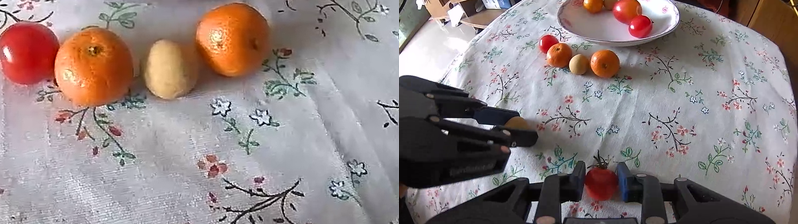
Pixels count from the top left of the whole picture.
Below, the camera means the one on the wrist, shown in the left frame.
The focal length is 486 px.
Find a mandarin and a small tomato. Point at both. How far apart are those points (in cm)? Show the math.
Mandarin: at (93, 67), depth ≈ 18.6 cm
Small tomato: at (26, 52), depth ≈ 18.9 cm
Gap in the image plane ≈ 3.1 cm
Depth gap = 18.9 − 18.6 = 0.3 cm
Distance = √(gap in the image plane² + depth gap²) = √(3.1² + 0.3²) = 3.1 cm
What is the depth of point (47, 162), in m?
0.190
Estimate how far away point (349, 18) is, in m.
0.244
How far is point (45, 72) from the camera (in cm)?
19.6
